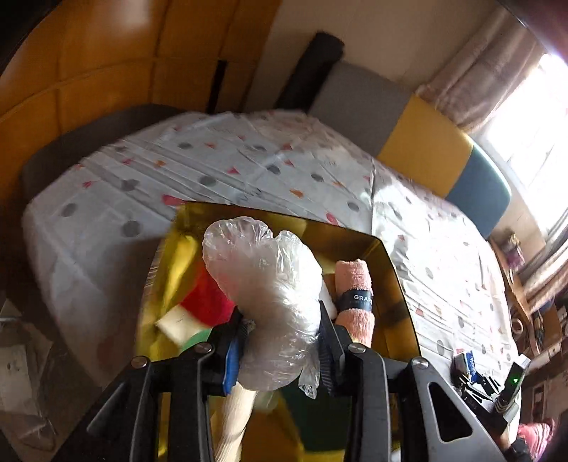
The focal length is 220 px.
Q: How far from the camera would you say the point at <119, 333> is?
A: Depth: 0.160 m.
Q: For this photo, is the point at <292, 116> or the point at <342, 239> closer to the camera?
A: The point at <342, 239> is in front.
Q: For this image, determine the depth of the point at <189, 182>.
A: The point at <189, 182> sits about 0.324 m away.
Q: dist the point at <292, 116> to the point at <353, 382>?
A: I get 0.851 m.
